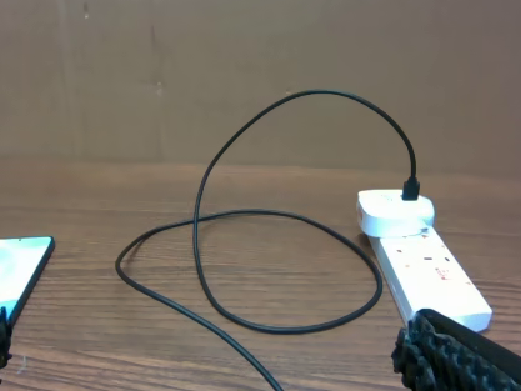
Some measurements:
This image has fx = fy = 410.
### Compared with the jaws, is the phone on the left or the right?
left

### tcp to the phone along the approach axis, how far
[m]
0.247

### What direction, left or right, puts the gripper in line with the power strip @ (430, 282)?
right

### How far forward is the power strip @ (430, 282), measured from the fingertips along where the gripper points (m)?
0.201

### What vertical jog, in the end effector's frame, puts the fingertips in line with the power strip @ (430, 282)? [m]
0.148 down

